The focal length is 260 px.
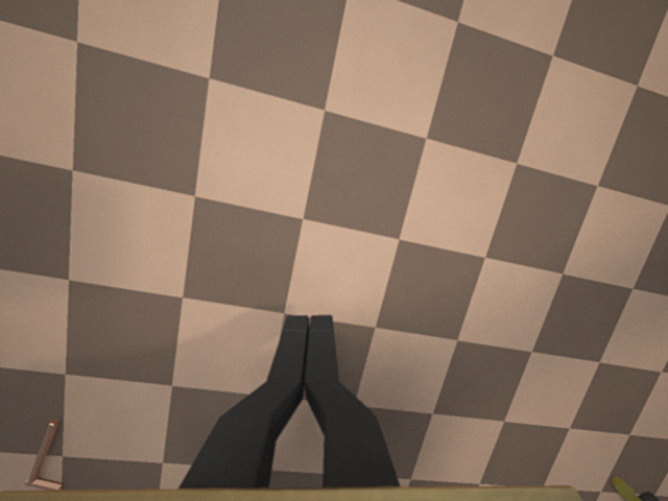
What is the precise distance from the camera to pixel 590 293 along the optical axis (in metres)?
0.136

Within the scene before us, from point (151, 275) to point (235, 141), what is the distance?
0.065 m

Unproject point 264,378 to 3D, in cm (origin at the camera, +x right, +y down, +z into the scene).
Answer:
(-3.3, 6.1, 12.6)

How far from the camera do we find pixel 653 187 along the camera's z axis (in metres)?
0.127

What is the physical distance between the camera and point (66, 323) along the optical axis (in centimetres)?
11.0

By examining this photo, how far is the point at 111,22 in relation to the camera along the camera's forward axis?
0.298 ft

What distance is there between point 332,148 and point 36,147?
0.109 metres

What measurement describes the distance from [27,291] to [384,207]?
0.150m

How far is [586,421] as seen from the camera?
15.4 centimetres

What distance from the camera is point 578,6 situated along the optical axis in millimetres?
106

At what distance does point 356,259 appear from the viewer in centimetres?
11.8

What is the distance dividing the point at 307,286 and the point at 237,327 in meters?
0.037

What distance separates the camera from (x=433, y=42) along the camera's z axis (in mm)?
103

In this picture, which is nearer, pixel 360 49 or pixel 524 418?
pixel 360 49

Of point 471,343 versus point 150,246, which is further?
point 471,343

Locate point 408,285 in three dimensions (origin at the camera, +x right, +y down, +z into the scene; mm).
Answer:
(35, 16, 124)

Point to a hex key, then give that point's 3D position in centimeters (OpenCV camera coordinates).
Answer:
[40, 460], at (-13.3, 9.5, 11.9)
